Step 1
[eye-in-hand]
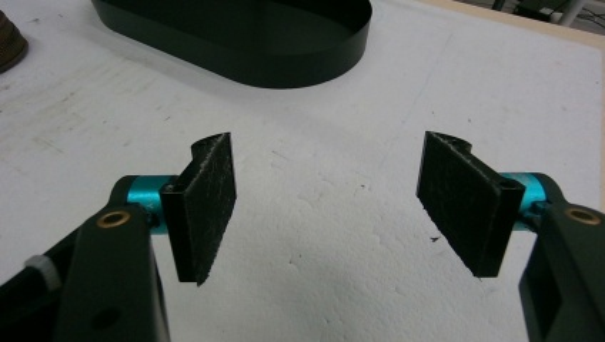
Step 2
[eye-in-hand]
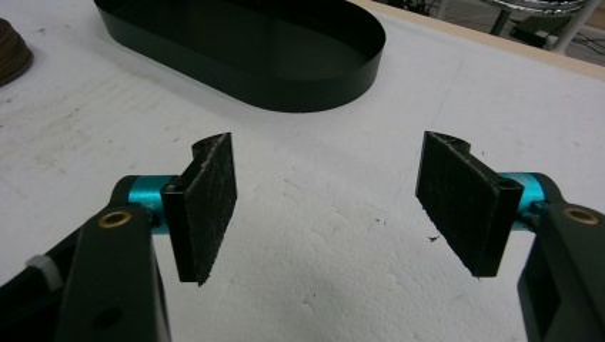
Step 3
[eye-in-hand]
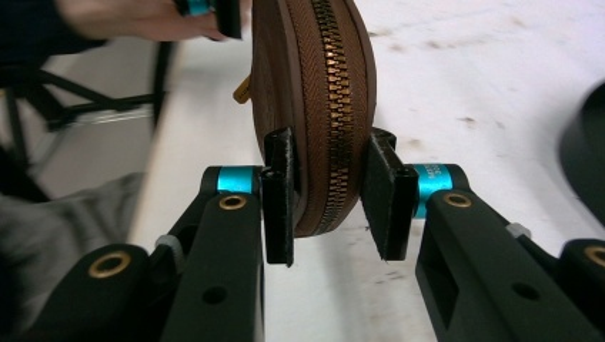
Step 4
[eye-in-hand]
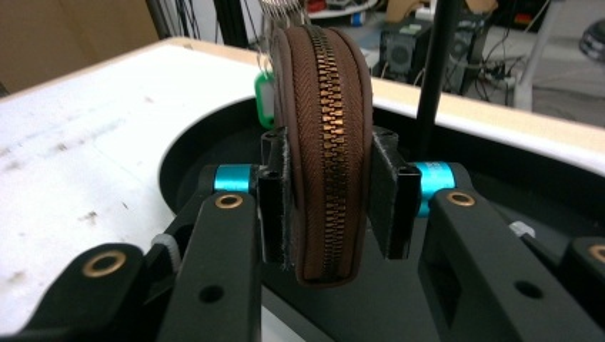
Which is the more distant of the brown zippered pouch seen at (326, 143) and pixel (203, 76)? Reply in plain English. My answer is pixel (203, 76).
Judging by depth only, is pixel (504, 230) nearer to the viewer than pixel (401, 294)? yep
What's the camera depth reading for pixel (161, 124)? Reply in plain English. Around 12 in.
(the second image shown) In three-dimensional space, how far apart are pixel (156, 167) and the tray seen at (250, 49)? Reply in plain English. About 6 in, straight-line.
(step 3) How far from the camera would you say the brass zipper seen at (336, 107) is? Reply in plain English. Somewhere near 4 in.
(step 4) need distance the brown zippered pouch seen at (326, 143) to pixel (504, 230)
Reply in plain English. Estimated: 2 in.
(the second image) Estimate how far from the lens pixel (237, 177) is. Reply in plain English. About 8 in.
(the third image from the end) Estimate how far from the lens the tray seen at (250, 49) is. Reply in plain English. Maybe 12 in.
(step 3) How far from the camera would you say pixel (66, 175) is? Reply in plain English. I'd say 54 in.
